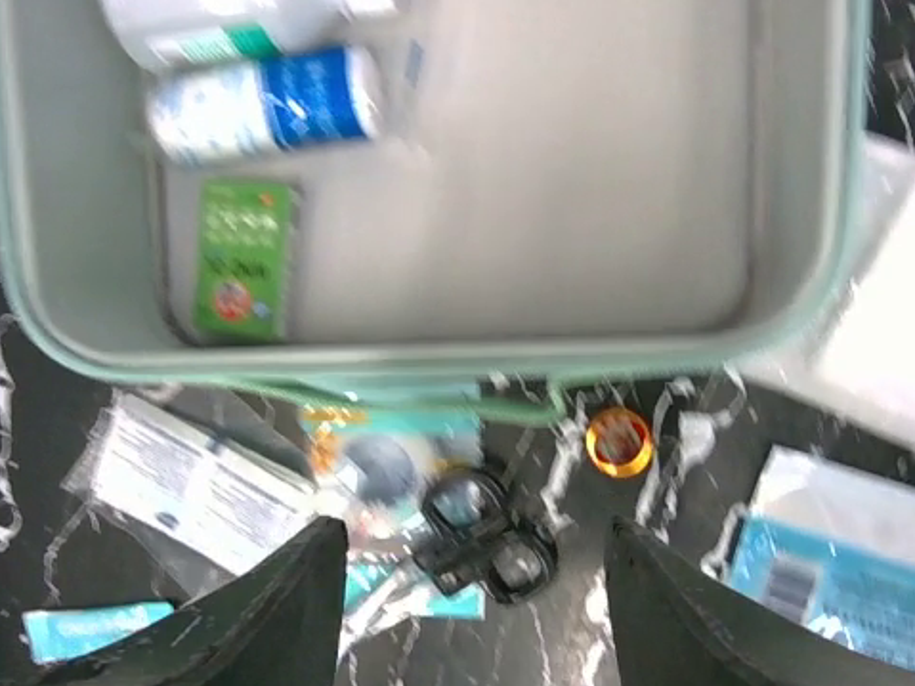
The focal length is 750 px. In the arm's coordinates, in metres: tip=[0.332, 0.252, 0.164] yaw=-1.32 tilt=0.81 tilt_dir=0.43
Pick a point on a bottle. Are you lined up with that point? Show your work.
Bottle: at (312, 100)
Going straight down, the gripper lands at: (554, 464)
Gap right in the picture ≈ -0.080 m
Gap up in the picture ≈ 0.132 m
Picture right, in the arm's axes = (cos(yaw), sin(yaw)) = (cos(-1.32), sin(-1.32)) = (0.248, -0.969)
Picture up, in the arm's axes = (-sin(yaw), cos(yaw)) = (0.969, 0.248)
Move = gap right * picture right + gap up * picture up = -0.080 * (0.248, -0.969) + 0.132 * (0.969, 0.248) = (0.108, 0.110) m
Target = tip + move = (0.332, 0.252) + (0.108, 0.110) = (0.440, 0.362) m
Distance to move = sqrt(0.108^2 + 0.110^2) = 0.154 m
Lined up (within 0.02 m)? 0.154 >= 0.02, so no
